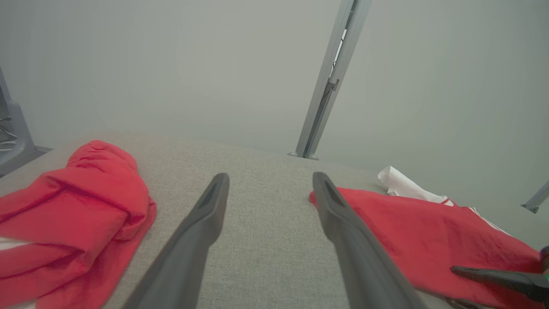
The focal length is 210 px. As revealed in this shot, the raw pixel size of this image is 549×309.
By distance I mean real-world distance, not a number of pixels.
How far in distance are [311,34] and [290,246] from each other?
0.532m

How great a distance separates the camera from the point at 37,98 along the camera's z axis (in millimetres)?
629

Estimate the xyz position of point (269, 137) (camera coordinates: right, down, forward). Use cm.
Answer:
(-1.7, -3.4, 70.6)

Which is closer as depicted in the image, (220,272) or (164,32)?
(220,272)

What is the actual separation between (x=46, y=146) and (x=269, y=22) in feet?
2.867

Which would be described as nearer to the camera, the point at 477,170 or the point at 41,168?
the point at 41,168

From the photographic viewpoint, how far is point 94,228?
0.151m

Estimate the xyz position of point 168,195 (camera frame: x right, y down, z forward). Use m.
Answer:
(-0.126, 0.058, 0.254)

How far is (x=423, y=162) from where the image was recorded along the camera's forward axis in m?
0.755

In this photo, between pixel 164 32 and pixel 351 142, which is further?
pixel 351 142

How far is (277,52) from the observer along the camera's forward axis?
1.907ft

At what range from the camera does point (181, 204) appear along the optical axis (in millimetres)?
245

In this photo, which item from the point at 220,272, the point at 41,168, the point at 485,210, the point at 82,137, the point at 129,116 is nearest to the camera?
the point at 220,272

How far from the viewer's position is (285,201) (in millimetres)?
287

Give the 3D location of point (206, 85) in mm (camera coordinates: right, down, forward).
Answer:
(-197, -180, 622)

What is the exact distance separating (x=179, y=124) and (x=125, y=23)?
0.979 feet

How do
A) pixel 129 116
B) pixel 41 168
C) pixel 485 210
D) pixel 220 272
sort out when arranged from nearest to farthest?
pixel 220 272 → pixel 41 168 → pixel 129 116 → pixel 485 210

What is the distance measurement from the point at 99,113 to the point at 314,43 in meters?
0.688

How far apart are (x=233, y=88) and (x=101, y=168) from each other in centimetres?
45.6

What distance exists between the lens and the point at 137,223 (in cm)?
18.4

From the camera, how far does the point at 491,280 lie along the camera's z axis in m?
0.218

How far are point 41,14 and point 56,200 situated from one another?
2.245 feet

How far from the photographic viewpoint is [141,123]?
2.223 ft
